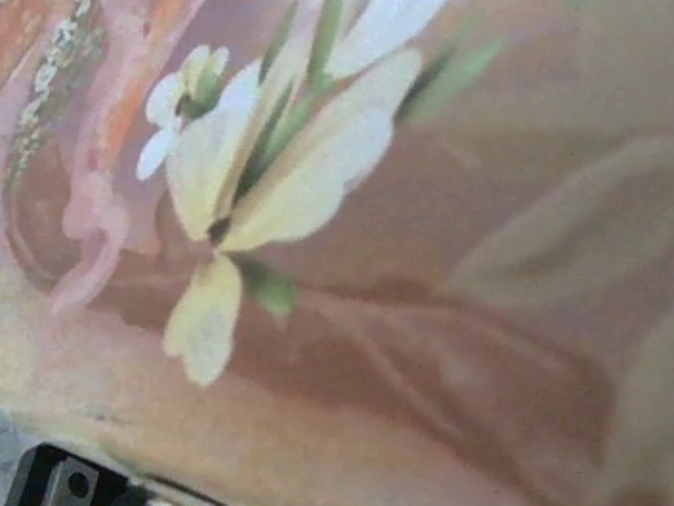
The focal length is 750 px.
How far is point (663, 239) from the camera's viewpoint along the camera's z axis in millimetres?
58

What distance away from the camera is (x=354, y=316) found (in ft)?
0.23

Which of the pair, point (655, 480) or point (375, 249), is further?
point (375, 249)

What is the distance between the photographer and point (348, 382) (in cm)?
6.9

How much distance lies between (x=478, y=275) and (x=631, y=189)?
1.5cm

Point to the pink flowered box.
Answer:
[434,153]

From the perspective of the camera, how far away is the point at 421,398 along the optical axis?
6.4 centimetres

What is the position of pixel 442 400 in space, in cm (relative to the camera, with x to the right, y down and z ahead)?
(0.9, 1.3, 6.3)

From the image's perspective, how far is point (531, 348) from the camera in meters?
0.06

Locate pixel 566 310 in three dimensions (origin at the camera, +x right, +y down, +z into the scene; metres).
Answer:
(0.019, 0.005, 0.060)

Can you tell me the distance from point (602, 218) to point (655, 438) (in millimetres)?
19

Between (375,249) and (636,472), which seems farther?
(375,249)

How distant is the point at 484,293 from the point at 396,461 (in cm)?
1.6

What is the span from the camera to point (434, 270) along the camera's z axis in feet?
0.22

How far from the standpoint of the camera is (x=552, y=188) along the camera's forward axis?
0.06 metres

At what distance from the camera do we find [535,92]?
0.224 ft
